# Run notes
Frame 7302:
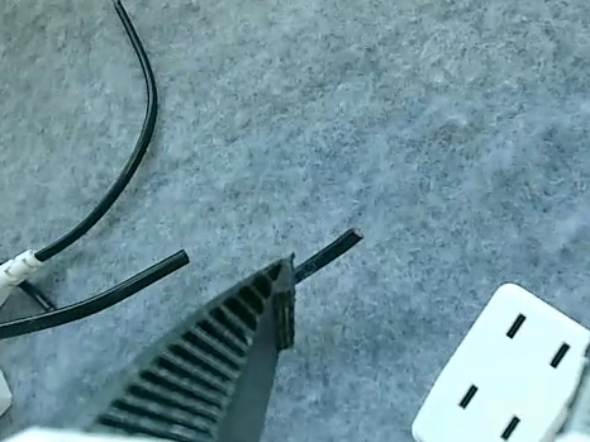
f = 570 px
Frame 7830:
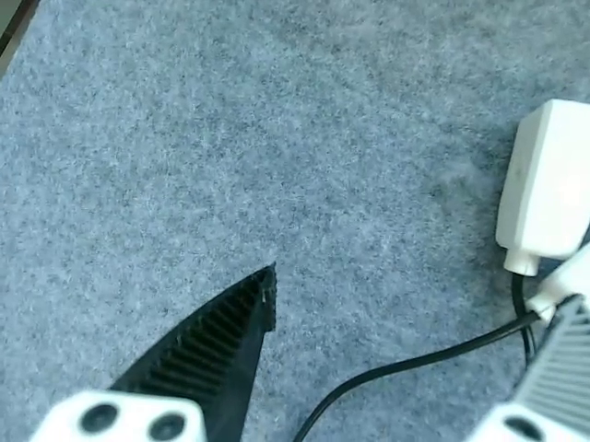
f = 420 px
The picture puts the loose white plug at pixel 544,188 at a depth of one hundred thirty-three millimetres.
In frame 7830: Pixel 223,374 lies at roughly ninety-one millimetres from the camera.
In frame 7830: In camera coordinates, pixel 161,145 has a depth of two hundred two millimetres.
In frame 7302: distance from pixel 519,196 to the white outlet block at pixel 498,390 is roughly fifty-seven millimetres
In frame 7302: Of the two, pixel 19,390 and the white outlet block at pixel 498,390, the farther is pixel 19,390.
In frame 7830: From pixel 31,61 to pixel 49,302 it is one hundred twenty-nine millimetres.
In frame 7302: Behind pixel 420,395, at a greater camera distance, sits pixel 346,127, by twenty-eight millimetres.
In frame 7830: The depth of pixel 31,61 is two hundred twenty-five millimetres.
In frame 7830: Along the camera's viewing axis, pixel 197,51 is one hundred ninety-eight millimetres out.
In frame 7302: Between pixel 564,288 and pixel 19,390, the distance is one hundred eighty-seven millimetres.
